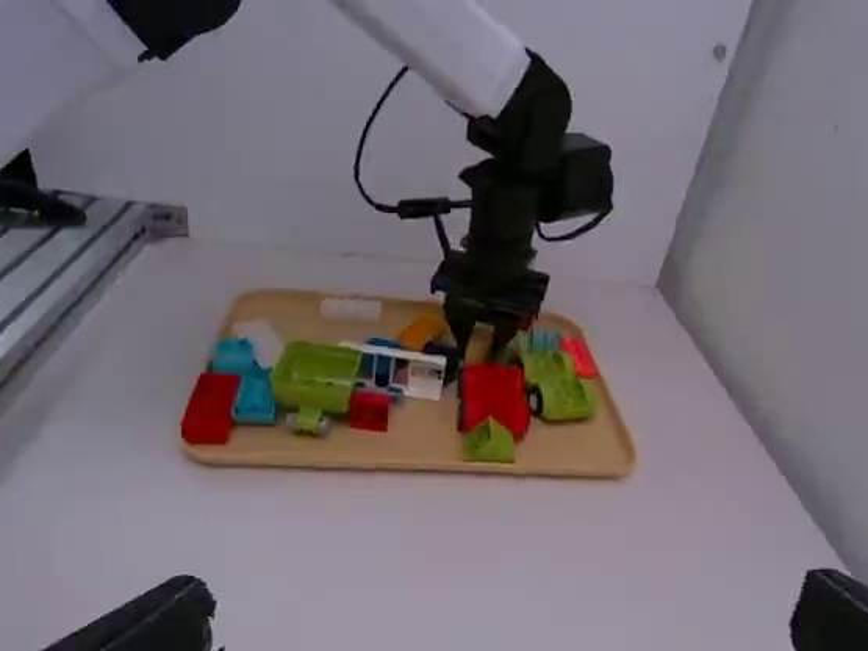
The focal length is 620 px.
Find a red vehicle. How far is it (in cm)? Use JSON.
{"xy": [491, 390], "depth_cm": 55.5}
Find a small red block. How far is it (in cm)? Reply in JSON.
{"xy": [207, 426], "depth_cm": 46.8}
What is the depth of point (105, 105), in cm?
66.2
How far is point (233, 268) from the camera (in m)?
0.712
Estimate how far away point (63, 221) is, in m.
0.648
